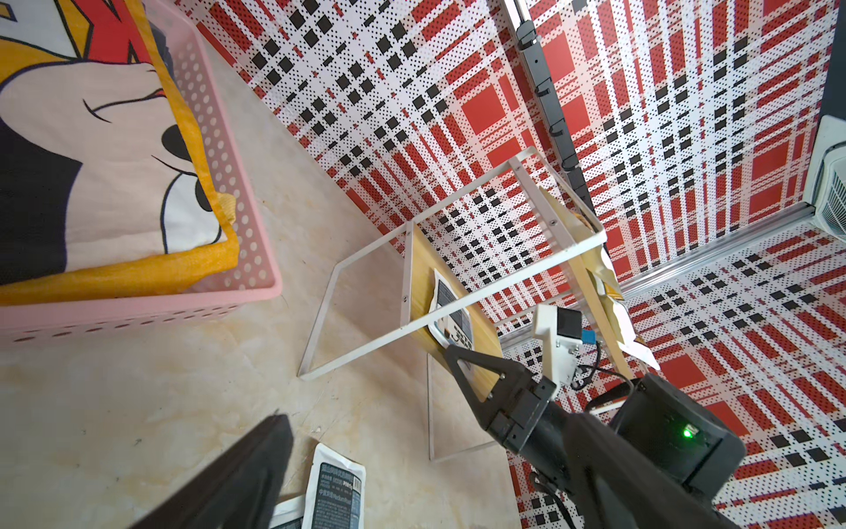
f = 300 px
### Robot, how far forward along the approach axis is the pink basket at (x=151, y=307) from your fingertips?
around 97 mm

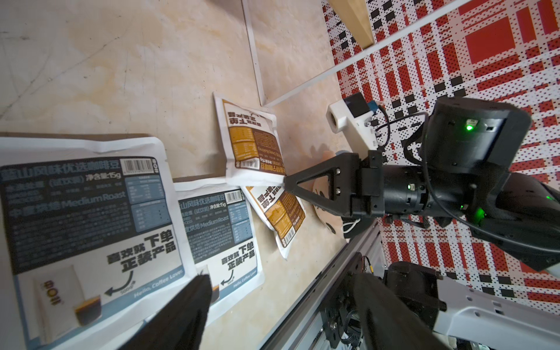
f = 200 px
### Robot, how far forward along the approach axis is the white pouch at (x=248, y=127) from your fingertips?
around 178 mm

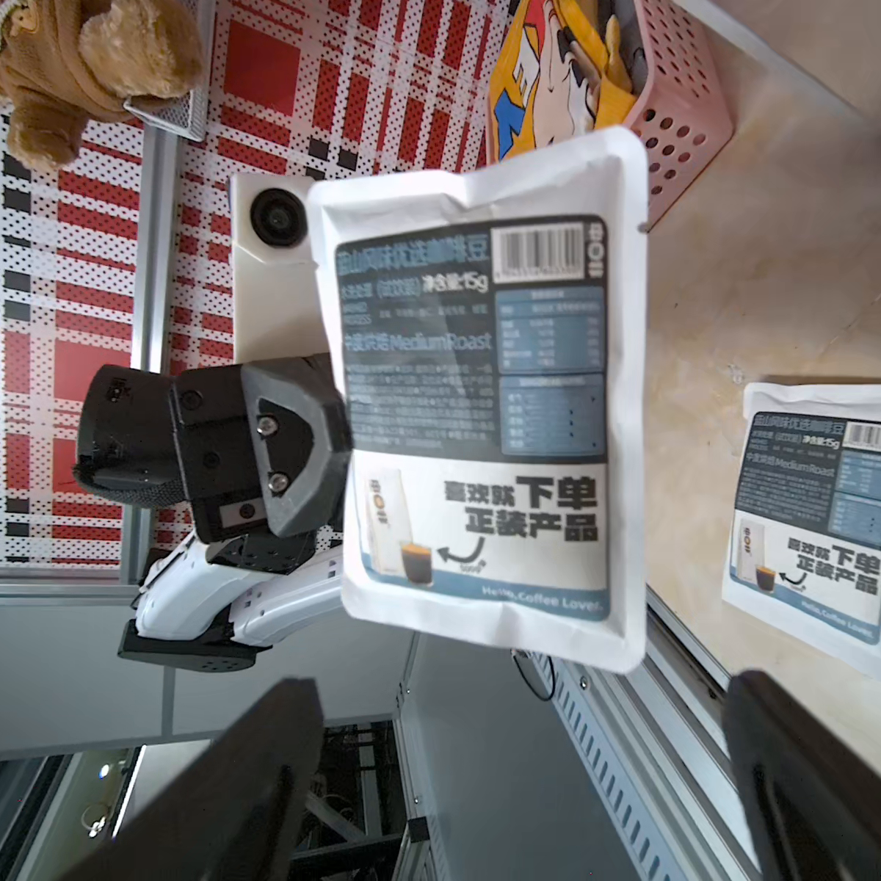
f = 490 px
### Robot, how far forward along the approach axis is the bag at (x=483, y=273) from your fingertips?
around 60 mm

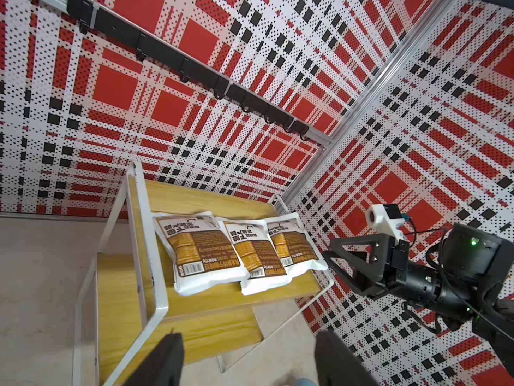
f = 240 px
### Robot, how far forward along the approach axis is the white pouch at (x=208, y=264) from your fingertips?
around 149 mm

